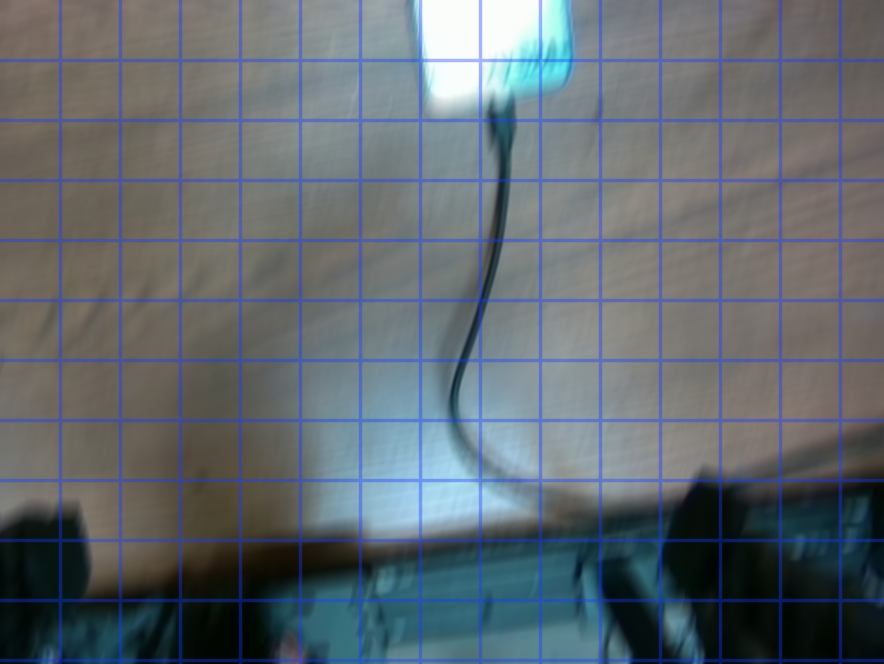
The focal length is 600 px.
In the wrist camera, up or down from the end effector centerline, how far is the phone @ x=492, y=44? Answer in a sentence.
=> It's 2.8 inches up.
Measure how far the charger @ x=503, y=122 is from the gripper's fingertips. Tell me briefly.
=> 10.8 inches.
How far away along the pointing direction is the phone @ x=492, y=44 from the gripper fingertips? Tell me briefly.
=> 10.5 inches in the pointing direction.
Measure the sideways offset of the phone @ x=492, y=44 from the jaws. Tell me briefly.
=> Roughly 2.7 inches to the right.
